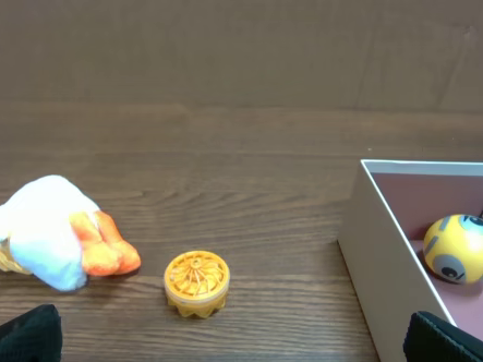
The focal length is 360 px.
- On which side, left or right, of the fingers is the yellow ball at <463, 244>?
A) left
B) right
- B)
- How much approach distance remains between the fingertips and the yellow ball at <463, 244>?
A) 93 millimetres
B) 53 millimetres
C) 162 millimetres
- C)
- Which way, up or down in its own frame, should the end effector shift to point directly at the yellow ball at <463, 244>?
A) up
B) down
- B)
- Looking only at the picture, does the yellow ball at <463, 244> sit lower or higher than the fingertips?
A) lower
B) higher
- B)
